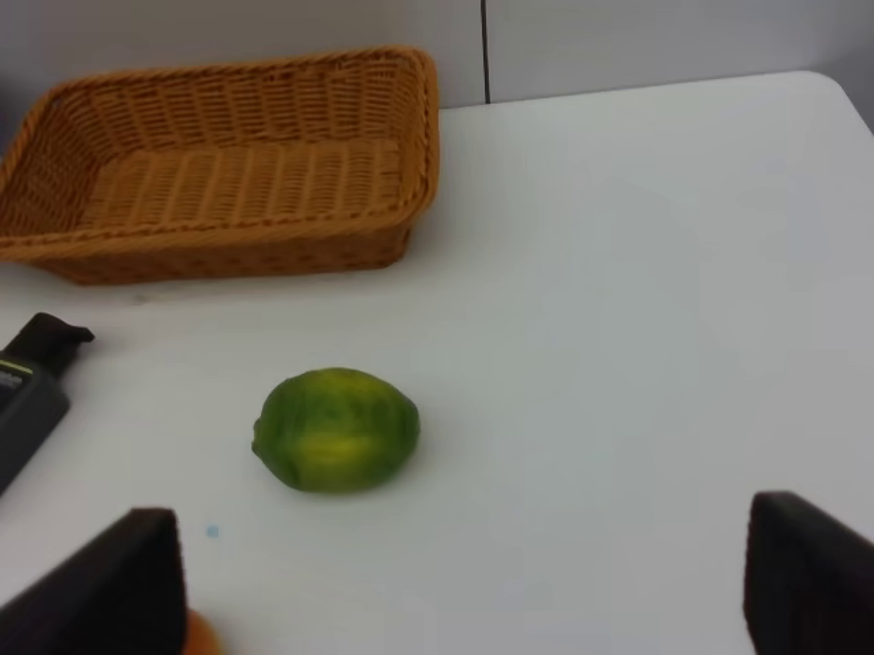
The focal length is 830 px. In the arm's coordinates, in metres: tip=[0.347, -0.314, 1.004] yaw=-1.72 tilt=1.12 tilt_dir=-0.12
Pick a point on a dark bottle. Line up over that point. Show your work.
Dark bottle: at (29, 390)
Spot straight below the gripper: below the image
Error right in the image: about -0.229 m
Error up in the image: about 0.225 m
Image right, in the arm's axes = (cos(yaw), sin(yaw)) = (cos(-1.72), sin(-1.72)) = (-0.149, -0.989)
Image up, in the arm's axes = (-sin(yaw), cos(yaw)) = (0.989, -0.149)
Move = error right * image right + error up * image up = -0.229 * (-0.149, -0.989) + 0.225 * (0.989, -0.149) = (0.257, 0.193) m
Goal = tip + move = (0.347, -0.314) + (0.257, 0.193) = (0.604, -0.121) m
Distance to move = sqrt(0.257^2 + 0.193^2) = 0.321 m
Lined up before moving (within 0.02 m)? 0.321 >= 0.02, so no
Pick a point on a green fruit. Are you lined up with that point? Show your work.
Green fruit: at (337, 429)
Spot straight below the gripper: below the image
Error right in the image: about -0.054 m
Error up in the image: about 0.171 m
Image right, in the arm's axes = (cos(yaw), sin(yaw)) = (cos(-1.72), sin(-1.72)) = (-0.149, -0.989)
Image up, in the arm's axes = (-sin(yaw), cos(yaw)) = (0.989, -0.149)
Move = error right * image right + error up * image up = -0.054 * (-0.149, -0.989) + 0.171 * (0.989, -0.149) = (0.177, 0.028) m
Goal = tip + move = (0.347, -0.314) + (0.177, 0.028) = (0.524, -0.286) m
Distance to move = sqrt(0.177^2 + 0.028^2) = 0.179 m
Lined up (within 0.02 m)? 0.179 >= 0.02, so no
